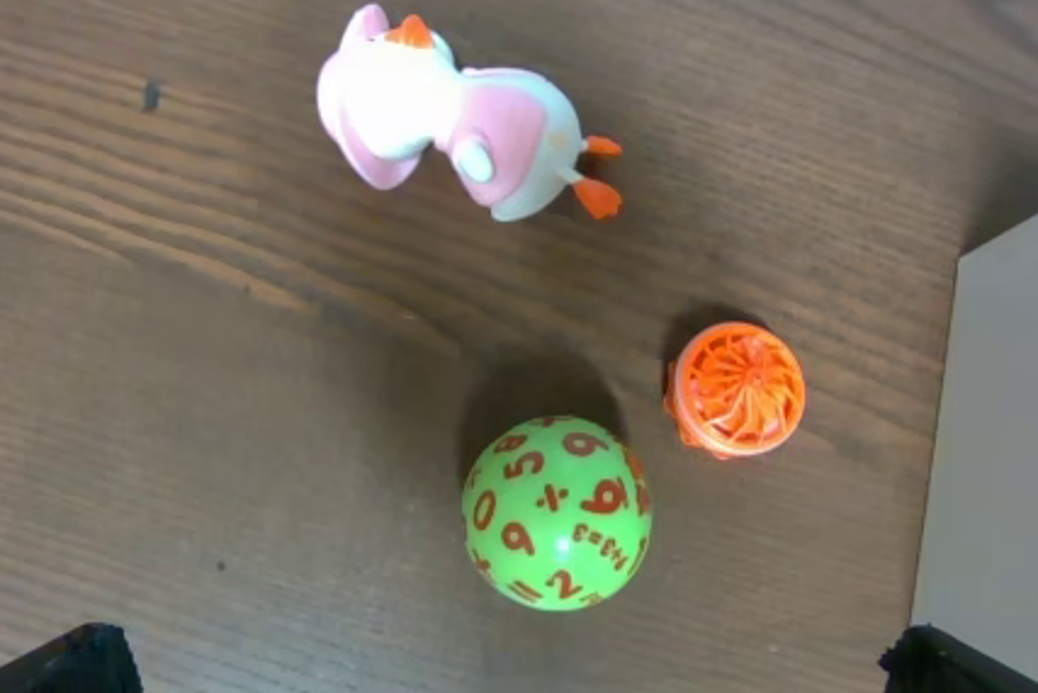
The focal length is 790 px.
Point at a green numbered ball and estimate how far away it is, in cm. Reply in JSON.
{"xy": [557, 506], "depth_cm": 24.5}
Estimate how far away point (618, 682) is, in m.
0.299
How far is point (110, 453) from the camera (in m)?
0.296
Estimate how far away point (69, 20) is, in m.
0.333
